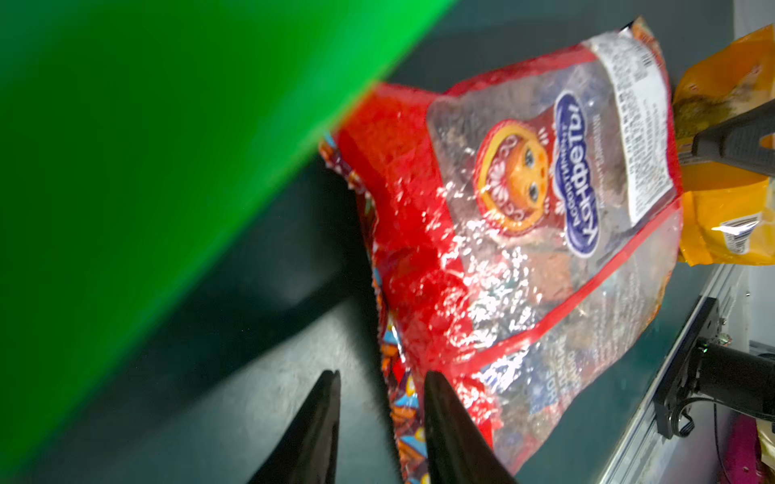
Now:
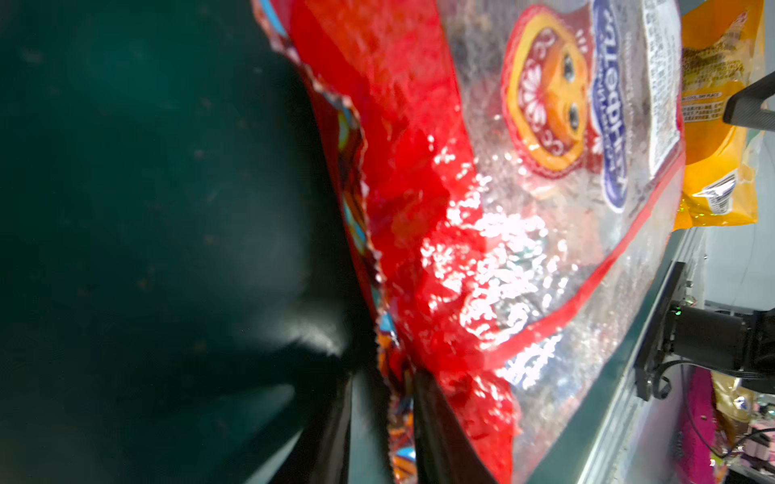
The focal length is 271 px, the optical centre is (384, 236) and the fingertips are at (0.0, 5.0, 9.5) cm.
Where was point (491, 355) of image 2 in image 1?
[469, 363]
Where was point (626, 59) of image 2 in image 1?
[595, 135]
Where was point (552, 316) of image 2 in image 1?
[519, 336]
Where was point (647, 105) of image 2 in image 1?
[622, 166]
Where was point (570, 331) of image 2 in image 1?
[538, 350]
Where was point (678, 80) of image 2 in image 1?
[665, 137]
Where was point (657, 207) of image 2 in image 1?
[642, 248]
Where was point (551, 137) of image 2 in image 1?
[513, 208]
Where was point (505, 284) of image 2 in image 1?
[479, 311]
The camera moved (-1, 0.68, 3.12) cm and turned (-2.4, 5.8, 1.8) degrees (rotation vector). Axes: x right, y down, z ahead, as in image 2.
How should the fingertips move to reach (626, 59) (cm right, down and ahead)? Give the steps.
Same point in image 1: (595, 135)
Lens distortion: small
Corrected for the turn = (595, 135) rotated by (2.4, -5.8, -1.8) degrees = (554, 123)
Shift in x = 554 - 626 = -72 px
Pixels from centre = 554 - 384 = 170 px
Depth = (focal length × move right - pixels from centre × move ahead) / shift = (271 × (-1) - 170 × 3.12) / (-72) = (-271 - 530.4) / (-72) = -801.4 / (-72) = 11.1 cm
Right of the camera ≈ 10.0 cm
Down from the camera ≈ -6.8 cm
From the fingertips = (right, down, depth) - fingertips = (10.0, -6.8, 11.1) - (0.0, 5.0, 9.5) = (10.0, -11.8, 1.6) cm
Would closing now pinch that exact spot? no
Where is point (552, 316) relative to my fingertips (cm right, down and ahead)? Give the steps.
Same point in image 1: (519, 336)
Lens distortion: small
Corrected for the turn = (519, 336) rotated by (2.4, -5.8, -1.8) degrees = (487, 316)
Shift in x = 487 - 552 = -65 px
Pixels from centre = 487 - 384 = 103 px
Depth = (focal length × move right - pixels from centre × move ahead) / shift = (271 × (-1) - 103 × 3.12) / (-65) = (-271 - 321.36) / (-65) = -592.36 / (-65) = 9.1 cm
Right of the camera ≈ 5.7 cm
Down from the camera ≈ 2.5 cm
From the fingertips = (right, down, depth) - fingertips = (5.7, 2.5, 9.1) - (0.0, 5.0, 9.5) = (5.7, -2.5, -0.4) cm
Would closing now pinch that exact spot? no
